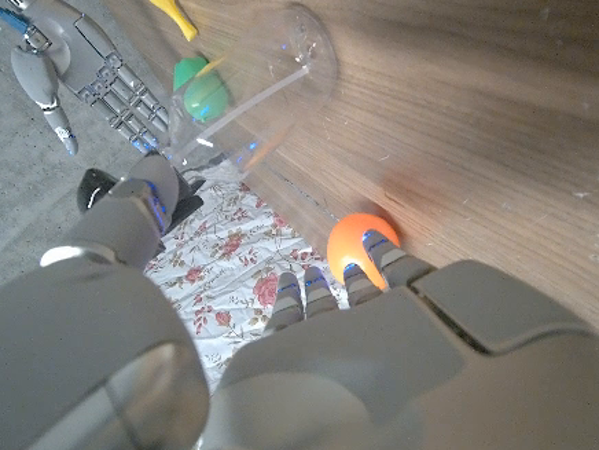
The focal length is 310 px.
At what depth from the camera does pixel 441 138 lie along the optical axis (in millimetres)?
176

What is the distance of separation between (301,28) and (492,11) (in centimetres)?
11.9

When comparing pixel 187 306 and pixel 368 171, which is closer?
pixel 368 171

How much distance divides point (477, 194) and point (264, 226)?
699 millimetres

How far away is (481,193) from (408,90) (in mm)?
70

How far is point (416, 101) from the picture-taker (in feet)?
0.570

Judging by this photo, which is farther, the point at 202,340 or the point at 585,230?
the point at 202,340

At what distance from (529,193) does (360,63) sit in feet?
0.382

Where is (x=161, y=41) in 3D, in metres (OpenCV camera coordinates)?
(-0.248, -0.301, 0.579)

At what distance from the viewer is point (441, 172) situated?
197 millimetres

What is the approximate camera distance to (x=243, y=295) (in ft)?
2.466

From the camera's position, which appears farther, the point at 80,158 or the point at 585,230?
the point at 80,158

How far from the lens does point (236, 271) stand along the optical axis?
80.1 cm

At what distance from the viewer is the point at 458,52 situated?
13.7 centimetres

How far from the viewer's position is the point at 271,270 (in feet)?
2.504

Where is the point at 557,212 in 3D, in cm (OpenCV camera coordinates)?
(12.6, -0.5, 14.6)

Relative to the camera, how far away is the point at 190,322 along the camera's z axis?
75.8 cm
